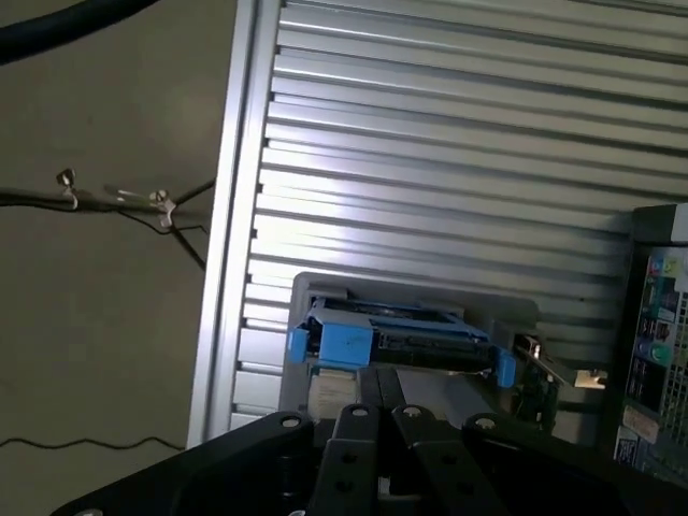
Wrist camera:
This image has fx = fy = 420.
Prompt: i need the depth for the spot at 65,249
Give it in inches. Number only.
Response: 48.6

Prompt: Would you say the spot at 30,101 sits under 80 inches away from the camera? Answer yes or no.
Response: Yes.

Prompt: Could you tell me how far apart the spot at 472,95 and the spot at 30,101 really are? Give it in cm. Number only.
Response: 139.1

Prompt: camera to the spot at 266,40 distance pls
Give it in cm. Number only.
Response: 36.7

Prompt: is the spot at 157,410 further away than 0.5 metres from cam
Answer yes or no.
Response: Yes.

